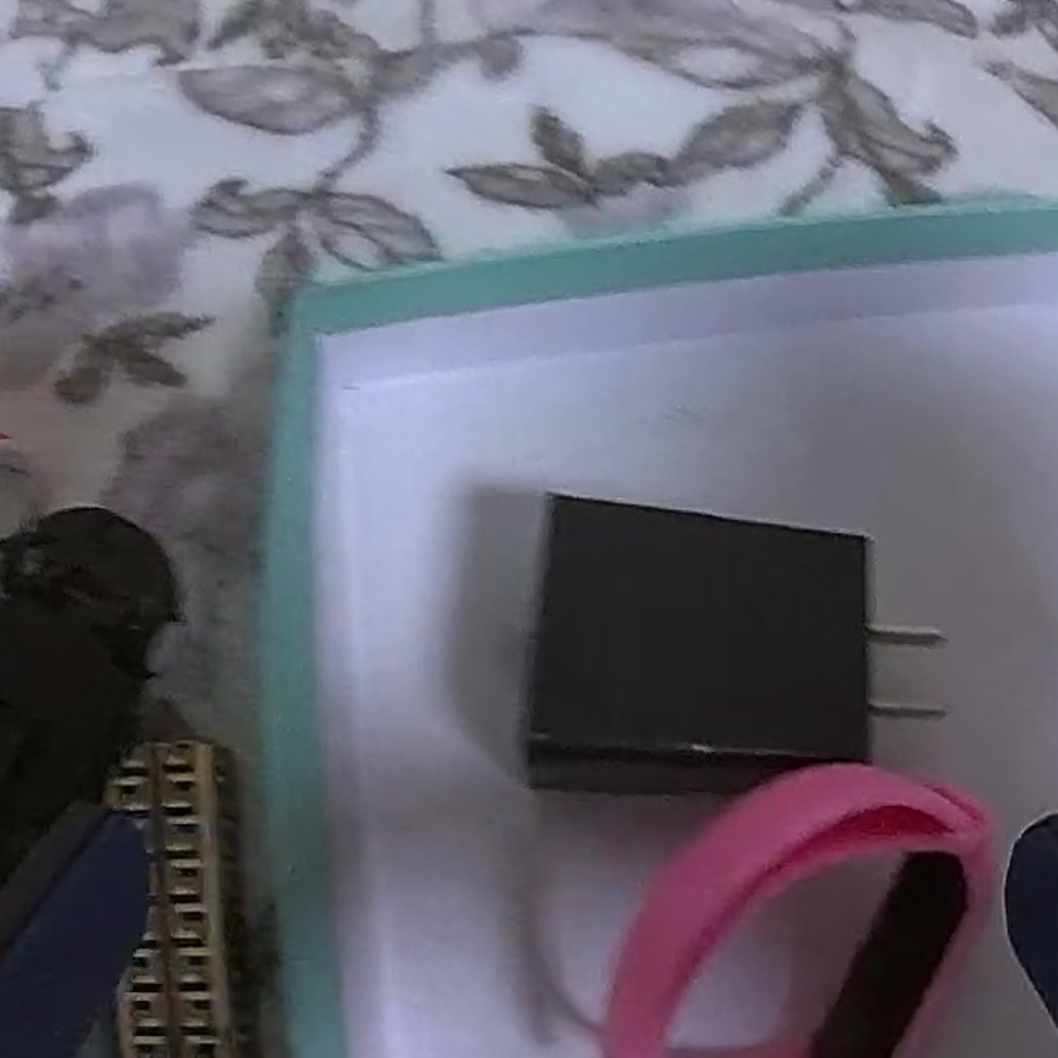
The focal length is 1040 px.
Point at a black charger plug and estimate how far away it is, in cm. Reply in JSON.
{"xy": [692, 645], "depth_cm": 14.8}
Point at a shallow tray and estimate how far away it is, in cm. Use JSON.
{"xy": [890, 258], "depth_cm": 18.7}
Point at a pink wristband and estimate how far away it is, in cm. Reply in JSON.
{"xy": [794, 959], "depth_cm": 15.3}
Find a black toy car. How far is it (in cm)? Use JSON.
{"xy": [27, 675], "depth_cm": 15.5}
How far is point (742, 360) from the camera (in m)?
0.198
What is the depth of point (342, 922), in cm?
14.9
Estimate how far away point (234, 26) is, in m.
0.251
